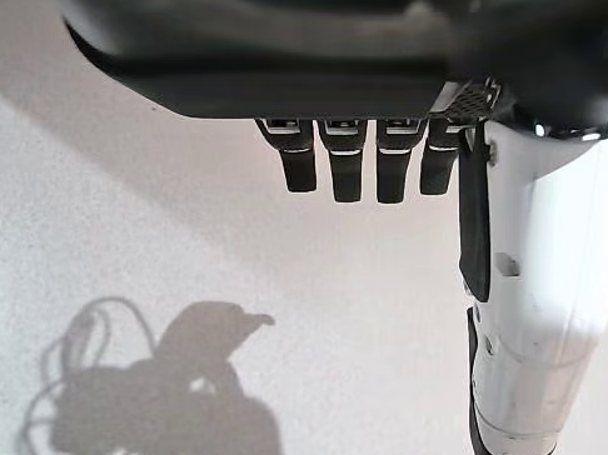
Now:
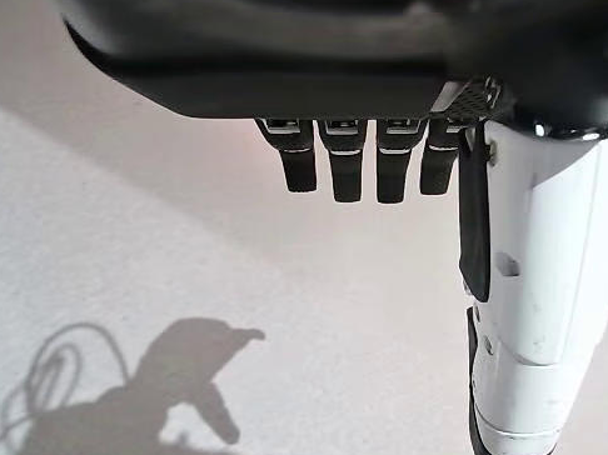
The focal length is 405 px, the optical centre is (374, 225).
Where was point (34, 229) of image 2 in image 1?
[30, 233]
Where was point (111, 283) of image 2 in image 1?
[101, 295]
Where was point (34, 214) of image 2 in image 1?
[32, 218]
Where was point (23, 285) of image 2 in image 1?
[10, 292]
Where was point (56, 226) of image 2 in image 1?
[53, 232]
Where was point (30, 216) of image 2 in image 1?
[28, 220]
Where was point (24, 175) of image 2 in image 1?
[27, 177]
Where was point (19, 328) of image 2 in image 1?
[0, 337]
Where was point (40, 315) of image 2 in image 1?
[23, 325]
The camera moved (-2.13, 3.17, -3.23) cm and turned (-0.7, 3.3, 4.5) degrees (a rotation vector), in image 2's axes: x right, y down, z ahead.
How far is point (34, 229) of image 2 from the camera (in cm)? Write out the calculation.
Same point in image 1: (30, 233)
Lens distortion: small
Without the rotation = (30, 233) rotated by (0.7, -3.3, -4.5) degrees = (-10, 258)
Parallax in x = -10 − 34 = -44 px
Pixels from centre = -10 − 374 = -384 px
Depth = (focal length × move right − pixels from centre × move ahead) / parallax = (405 × (-2.13) − (-384) × (-3.23)) / (-44) = (-862.65 − 1240.32) / (-44) = -2102.97 / (-44) = 47.8 cm
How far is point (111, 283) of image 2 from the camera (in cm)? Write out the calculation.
Same point in image 1: (101, 295)
Lens distortion: small
Without the rotation = (101, 295) rotated by (0.7, -3.3, -4.5) degrees = (73, 316)
Parallax in x = 73 − 111 = -38 px
Pixels from centre = 73 − 374 = -301 px
Depth = (focal length × move right − pixels from centre × move ahead) / parallax = (405 × (-2.13) − (-301) × (-3.23)) / (-38) = (-862.65 − 972.23) / (-38) = -1834.88 / (-38) = 48.3 cm
